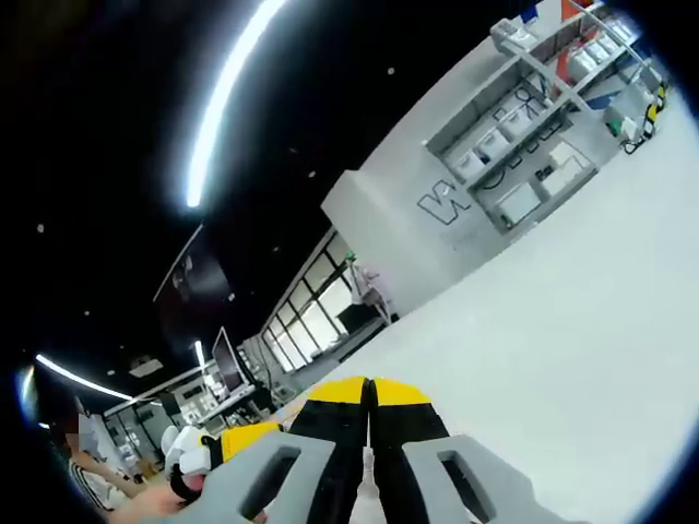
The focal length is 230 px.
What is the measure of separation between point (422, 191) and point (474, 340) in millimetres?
2553

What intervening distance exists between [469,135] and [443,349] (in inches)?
99.94

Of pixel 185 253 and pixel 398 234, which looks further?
pixel 398 234

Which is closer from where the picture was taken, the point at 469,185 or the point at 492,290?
the point at 492,290

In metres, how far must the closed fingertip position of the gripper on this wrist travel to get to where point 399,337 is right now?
0.666

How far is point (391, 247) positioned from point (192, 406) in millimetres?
5911

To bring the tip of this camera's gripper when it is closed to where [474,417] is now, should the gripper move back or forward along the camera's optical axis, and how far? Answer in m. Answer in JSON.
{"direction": "forward", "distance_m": 0.024}

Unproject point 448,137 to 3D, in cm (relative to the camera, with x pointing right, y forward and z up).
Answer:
(84.0, 192.3, 137.7)

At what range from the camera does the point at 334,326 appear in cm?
465.9

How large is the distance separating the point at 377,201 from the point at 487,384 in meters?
2.849

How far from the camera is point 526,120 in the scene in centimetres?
130.1

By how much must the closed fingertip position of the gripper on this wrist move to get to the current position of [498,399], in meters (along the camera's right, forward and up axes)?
(0.102, 0.024, -0.051)

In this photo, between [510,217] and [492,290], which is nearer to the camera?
[492,290]

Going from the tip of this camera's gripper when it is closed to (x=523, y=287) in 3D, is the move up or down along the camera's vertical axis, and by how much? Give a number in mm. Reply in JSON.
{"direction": "up", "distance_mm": 31}

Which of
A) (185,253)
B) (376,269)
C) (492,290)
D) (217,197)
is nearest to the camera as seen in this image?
(492,290)

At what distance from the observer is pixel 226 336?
70.8 cm

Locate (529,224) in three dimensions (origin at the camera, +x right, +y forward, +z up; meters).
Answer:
(1.431, 1.613, 0.431)

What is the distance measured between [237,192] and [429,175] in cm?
231.4

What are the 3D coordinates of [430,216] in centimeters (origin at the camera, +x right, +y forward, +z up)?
(78.2, 260.3, 67.5)

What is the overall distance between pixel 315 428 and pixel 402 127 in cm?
306.3

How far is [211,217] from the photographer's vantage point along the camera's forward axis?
2.385 m

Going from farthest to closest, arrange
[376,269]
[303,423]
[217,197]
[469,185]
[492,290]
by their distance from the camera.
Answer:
1. [376,269]
2. [217,197]
3. [469,185]
4. [492,290]
5. [303,423]

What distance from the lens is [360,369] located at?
0.665 meters

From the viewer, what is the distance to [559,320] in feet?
0.567

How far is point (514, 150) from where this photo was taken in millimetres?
1752

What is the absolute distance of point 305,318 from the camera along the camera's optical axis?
512.0cm

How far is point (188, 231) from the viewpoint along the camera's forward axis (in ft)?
7.383
